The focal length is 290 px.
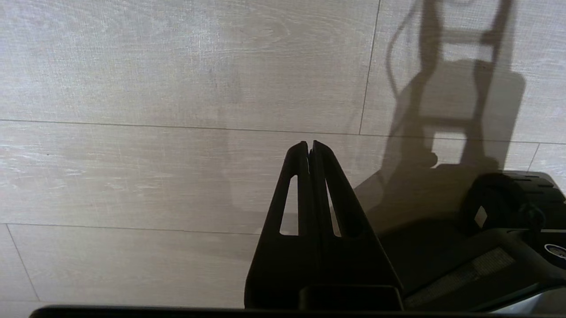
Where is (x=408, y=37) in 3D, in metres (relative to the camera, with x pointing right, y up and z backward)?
(0.167, 0.166, -0.386)

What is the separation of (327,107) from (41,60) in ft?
1.366

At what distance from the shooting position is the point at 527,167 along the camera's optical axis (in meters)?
0.460

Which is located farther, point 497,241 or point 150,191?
point 150,191

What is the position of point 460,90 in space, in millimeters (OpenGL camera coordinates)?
(253, 101, -414)

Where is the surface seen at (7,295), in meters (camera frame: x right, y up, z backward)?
(-0.587, -0.288, -0.603)

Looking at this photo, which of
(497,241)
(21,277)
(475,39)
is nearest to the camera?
(497,241)

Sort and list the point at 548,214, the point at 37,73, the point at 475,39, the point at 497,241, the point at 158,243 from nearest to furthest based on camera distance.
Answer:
the point at 497,241 < the point at 548,214 < the point at 475,39 < the point at 37,73 < the point at 158,243

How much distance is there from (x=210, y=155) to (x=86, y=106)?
19.8 cm

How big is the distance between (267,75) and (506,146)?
38.7cm

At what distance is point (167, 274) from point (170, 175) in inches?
8.98

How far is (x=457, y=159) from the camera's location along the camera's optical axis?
1.498 ft

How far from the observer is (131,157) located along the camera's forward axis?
465mm

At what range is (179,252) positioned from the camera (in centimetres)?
54.5

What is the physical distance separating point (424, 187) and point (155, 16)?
0.478 metres

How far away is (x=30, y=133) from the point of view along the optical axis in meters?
0.453

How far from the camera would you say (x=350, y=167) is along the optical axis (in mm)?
465

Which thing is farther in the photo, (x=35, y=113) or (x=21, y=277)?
(x=21, y=277)

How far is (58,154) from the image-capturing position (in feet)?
1.532

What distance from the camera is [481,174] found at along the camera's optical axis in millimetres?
467

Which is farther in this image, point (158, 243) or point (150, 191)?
point (158, 243)

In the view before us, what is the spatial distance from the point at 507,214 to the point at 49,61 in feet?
2.213

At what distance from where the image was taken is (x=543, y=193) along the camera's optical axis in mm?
372
